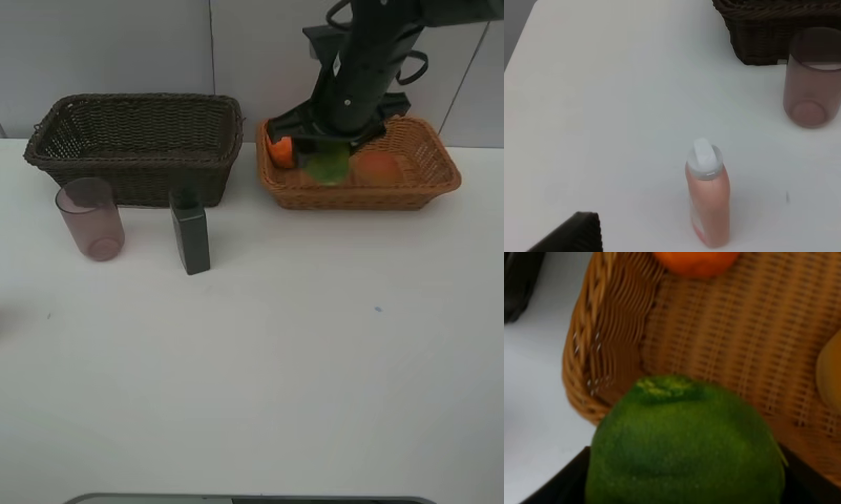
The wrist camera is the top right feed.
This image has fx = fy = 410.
From the fingertips, the distance to the pink bottle at [708, 201] comes to 20.0 cm.
